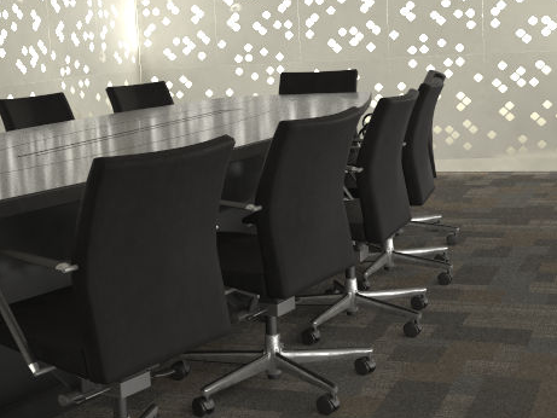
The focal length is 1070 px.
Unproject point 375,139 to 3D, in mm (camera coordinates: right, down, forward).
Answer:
(289, -210, 3251)

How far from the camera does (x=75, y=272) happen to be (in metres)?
2.06

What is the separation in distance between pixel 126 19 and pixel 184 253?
5319 mm

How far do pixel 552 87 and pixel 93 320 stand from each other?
16.7 feet

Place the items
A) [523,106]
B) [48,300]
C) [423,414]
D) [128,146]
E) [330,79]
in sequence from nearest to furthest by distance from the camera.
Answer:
[48,300], [423,414], [128,146], [330,79], [523,106]

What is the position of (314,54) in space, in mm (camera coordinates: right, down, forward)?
(237, -1016, 7071)

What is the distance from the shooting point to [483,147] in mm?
6827

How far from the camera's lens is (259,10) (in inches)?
282

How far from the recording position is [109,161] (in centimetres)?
199

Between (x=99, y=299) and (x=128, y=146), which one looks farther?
(x=128, y=146)

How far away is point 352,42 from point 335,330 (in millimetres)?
3936

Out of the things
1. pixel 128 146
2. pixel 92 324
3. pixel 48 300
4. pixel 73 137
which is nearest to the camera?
pixel 92 324

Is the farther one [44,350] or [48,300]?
[48,300]

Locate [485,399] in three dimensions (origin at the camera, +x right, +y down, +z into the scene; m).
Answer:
(0.53, 0.49, 2.82)

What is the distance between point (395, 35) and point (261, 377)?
436 centimetres

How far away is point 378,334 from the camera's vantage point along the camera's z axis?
11.3 ft

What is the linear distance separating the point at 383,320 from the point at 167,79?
13.8ft

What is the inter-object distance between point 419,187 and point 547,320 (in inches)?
27.5

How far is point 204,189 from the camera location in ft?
7.42

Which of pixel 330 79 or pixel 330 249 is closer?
pixel 330 249

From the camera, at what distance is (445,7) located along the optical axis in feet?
22.2

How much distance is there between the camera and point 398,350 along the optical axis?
3.26 meters

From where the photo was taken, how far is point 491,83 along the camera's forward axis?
674 centimetres
